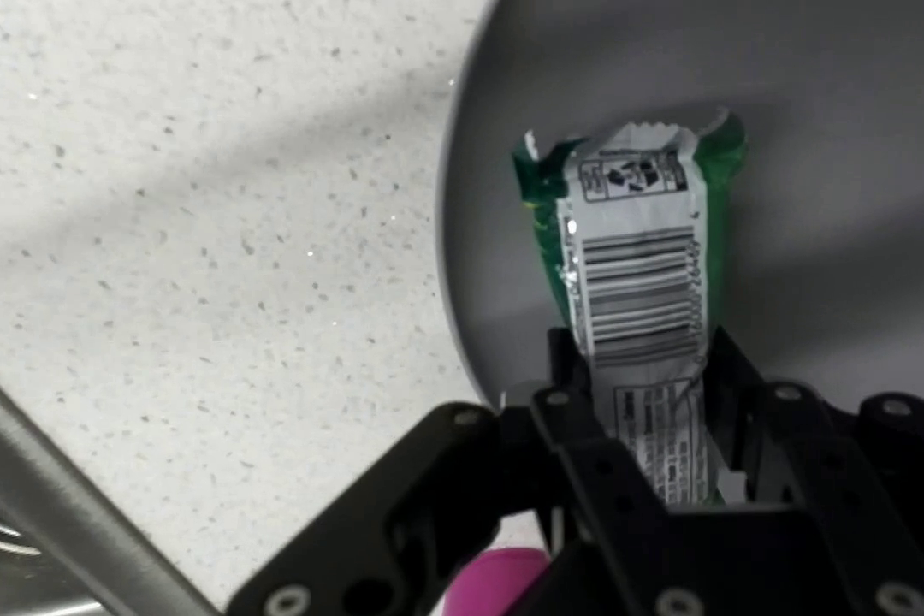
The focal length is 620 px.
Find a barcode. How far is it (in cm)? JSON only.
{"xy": [642, 293], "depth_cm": 14.4}
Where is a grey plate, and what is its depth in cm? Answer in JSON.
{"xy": [897, 97], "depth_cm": 16.1}
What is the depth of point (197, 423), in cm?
21.9
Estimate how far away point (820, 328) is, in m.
0.197
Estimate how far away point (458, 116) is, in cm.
14.8
